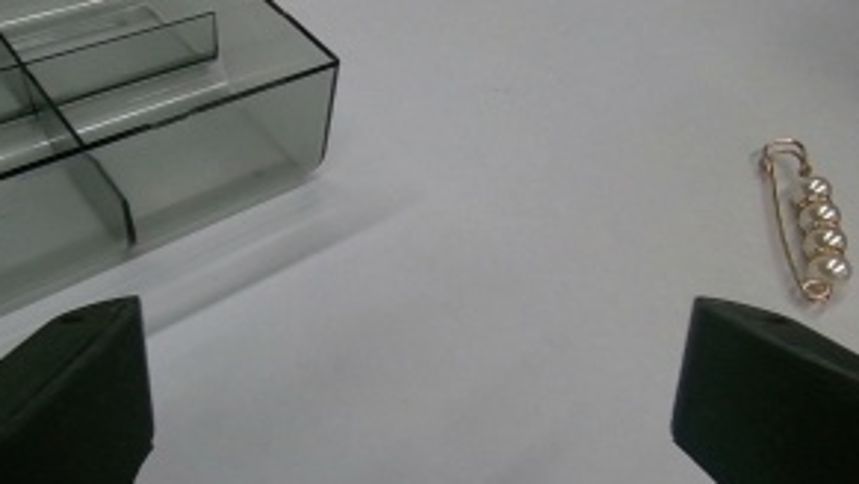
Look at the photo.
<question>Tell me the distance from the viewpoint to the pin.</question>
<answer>Approximately 215mm.</answer>
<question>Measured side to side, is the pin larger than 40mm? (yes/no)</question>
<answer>no</answer>
